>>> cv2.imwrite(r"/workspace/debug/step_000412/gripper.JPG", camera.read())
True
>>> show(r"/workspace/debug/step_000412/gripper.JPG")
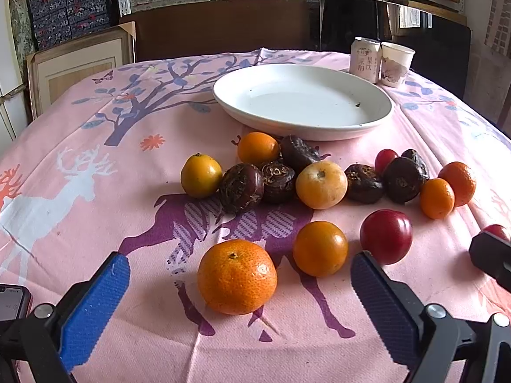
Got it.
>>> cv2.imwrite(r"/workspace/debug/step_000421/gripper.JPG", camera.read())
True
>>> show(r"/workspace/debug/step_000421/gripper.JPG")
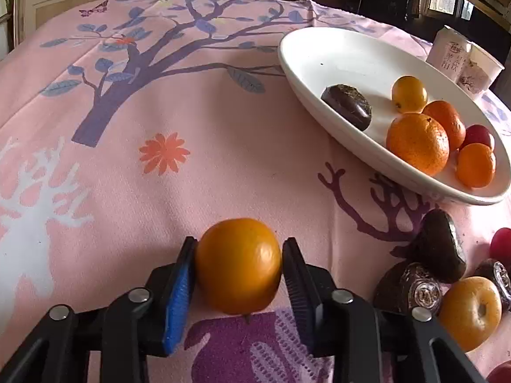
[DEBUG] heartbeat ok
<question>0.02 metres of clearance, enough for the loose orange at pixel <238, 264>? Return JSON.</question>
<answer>{"estimate": false}</answer>
